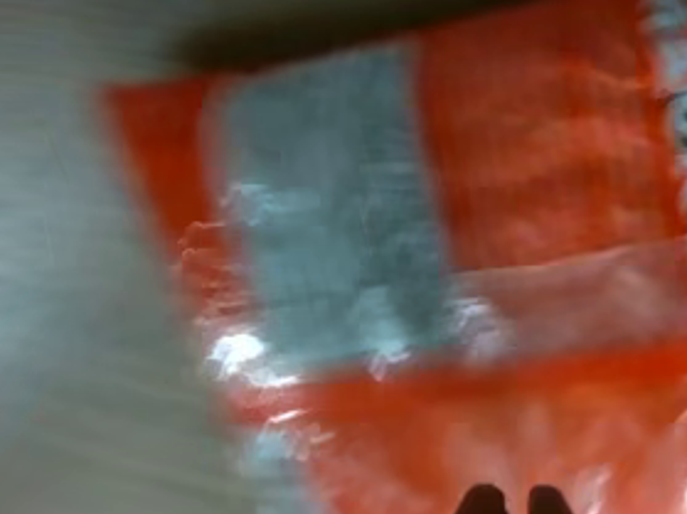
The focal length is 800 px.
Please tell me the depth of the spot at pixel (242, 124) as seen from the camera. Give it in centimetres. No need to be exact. 11 centimetres
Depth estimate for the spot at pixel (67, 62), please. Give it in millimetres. 154 millimetres
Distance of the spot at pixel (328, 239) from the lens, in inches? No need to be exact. 4 inches
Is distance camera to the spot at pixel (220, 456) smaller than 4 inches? No
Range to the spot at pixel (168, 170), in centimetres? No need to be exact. 12 centimetres
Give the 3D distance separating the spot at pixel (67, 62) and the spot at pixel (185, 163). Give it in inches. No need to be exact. 2 inches
